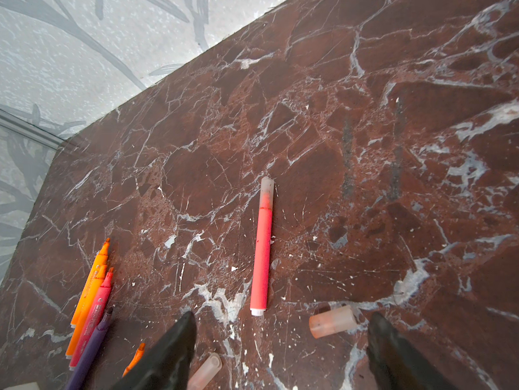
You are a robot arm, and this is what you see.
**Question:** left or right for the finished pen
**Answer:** Relative to the gripper, the finished pen is on the left.

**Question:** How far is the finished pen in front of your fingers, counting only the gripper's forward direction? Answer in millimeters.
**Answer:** Along where the gripper points, the separation between its tips and the finished pen is 116mm.

